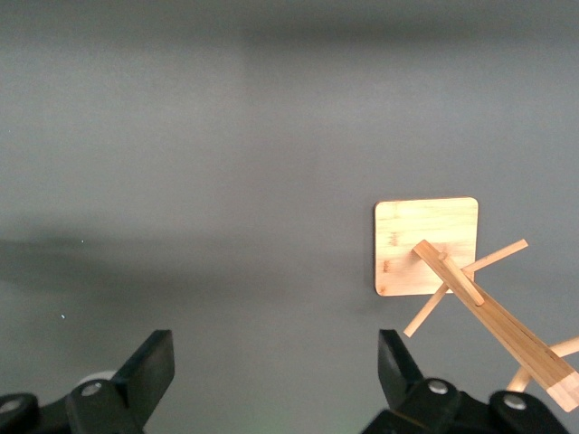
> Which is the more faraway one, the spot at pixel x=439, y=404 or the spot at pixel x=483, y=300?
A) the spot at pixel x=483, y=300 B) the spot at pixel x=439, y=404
A
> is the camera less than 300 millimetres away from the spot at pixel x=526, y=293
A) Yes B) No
B
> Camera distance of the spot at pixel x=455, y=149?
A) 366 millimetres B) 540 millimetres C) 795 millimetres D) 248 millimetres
B
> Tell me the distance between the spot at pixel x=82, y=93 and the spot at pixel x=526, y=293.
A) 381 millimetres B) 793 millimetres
B
